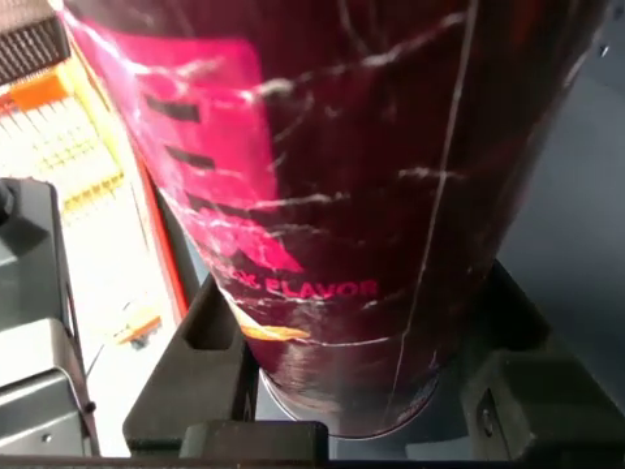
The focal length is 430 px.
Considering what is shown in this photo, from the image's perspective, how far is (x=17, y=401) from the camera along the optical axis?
336 millimetres

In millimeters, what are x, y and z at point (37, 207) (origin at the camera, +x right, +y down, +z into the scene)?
(-296, -29, 462)

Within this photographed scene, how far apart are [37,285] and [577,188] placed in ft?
1.467

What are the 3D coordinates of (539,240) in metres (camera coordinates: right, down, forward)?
(0.118, 0.003, 0.217)

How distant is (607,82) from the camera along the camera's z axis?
285 mm

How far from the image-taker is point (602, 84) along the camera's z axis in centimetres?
28.8

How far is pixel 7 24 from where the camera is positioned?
569 millimetres

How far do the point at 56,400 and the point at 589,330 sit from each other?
0.379 metres

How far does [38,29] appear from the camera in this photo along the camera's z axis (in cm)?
58.5

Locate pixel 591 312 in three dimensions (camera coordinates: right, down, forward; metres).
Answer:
(0.127, 0.035, 0.190)

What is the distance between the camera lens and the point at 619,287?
0.195m

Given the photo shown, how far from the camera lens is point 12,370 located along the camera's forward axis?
345 millimetres

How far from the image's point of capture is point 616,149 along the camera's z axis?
249 millimetres

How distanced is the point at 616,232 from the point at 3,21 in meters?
0.723

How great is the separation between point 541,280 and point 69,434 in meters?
0.357

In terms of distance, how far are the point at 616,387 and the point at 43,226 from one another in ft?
1.633

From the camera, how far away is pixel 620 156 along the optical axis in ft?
0.803
